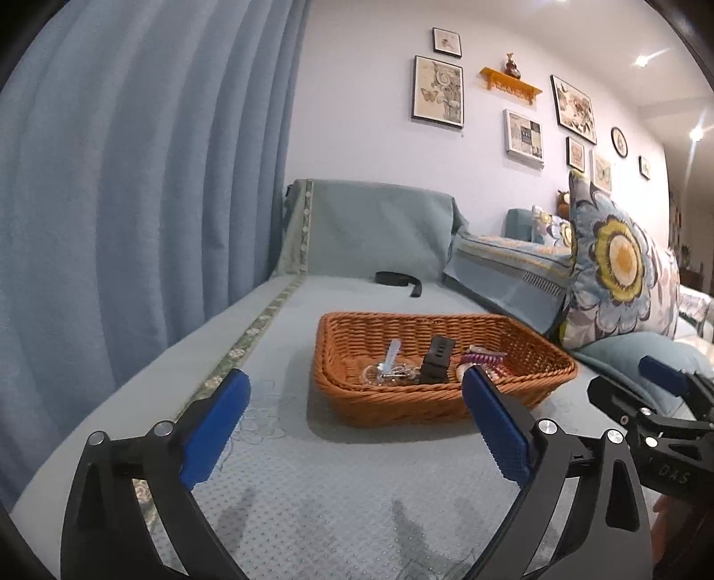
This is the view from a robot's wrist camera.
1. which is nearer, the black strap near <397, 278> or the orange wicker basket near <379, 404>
the orange wicker basket
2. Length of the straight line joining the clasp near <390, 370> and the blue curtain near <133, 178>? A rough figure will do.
490 mm
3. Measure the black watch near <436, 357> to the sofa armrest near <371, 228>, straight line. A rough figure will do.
1019 mm
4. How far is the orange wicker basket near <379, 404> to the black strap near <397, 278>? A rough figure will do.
921 mm
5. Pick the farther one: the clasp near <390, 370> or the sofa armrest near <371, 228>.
the sofa armrest
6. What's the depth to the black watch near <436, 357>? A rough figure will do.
242 mm
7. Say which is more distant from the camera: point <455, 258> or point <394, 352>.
point <455, 258>
